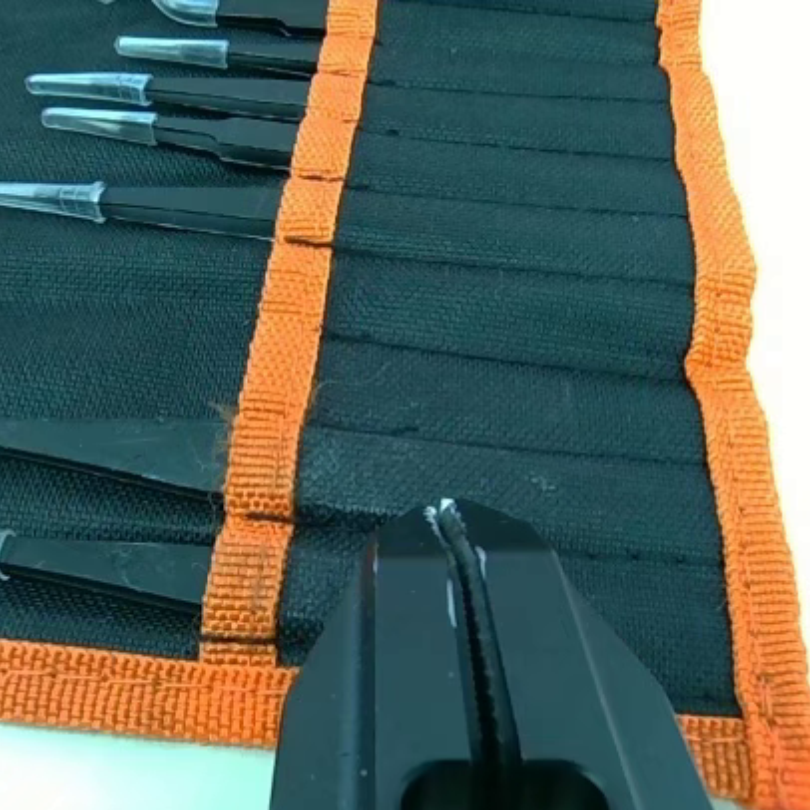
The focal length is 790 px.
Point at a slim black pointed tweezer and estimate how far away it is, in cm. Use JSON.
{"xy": [236, 210], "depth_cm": 13.8}
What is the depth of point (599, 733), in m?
0.06
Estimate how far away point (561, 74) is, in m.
0.16
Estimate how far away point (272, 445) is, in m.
0.11
